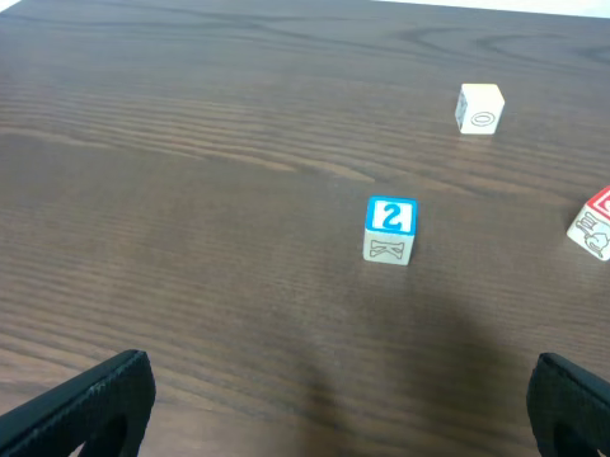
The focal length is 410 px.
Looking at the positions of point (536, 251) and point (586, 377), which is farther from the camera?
point (536, 251)

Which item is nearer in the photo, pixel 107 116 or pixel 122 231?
pixel 122 231

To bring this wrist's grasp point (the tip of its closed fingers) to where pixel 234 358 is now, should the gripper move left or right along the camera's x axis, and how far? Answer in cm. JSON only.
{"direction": "left", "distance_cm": 4.5}

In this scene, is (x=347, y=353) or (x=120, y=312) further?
(x=120, y=312)

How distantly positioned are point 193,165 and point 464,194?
21.0 centimetres

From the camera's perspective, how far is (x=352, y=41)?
1.520 ft

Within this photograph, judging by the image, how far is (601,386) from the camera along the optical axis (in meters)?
0.071

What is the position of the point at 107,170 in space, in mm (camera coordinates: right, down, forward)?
(-155, -46, 337)

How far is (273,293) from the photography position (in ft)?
0.829

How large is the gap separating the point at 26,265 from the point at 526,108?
41.4cm

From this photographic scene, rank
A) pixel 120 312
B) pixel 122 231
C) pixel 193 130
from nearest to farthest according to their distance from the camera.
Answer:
pixel 120 312 < pixel 122 231 < pixel 193 130

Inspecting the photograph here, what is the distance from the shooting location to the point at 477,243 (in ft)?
0.876

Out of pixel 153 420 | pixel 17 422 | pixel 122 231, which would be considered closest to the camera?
pixel 17 422

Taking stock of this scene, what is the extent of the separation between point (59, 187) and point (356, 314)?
0.247 m

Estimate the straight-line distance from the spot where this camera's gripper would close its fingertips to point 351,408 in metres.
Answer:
0.126

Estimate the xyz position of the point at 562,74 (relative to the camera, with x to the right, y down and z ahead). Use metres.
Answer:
(0.263, -0.158, 0.399)

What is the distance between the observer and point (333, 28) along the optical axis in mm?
487

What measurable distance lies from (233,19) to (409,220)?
399mm

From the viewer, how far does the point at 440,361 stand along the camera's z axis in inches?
8.56

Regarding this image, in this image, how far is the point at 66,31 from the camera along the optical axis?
1.676ft

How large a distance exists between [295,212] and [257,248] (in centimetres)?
3.9

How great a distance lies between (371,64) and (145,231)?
0.284 m

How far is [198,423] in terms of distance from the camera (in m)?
0.207

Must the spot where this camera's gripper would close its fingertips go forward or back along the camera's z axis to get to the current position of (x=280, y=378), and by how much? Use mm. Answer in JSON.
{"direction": "forward", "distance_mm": 123}

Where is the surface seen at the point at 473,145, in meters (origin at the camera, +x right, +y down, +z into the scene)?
(0.140, -0.069, 0.333)

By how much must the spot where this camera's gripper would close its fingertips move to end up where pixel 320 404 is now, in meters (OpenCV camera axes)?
(0.002, 0.055, 0.113)

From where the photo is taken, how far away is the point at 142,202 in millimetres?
311
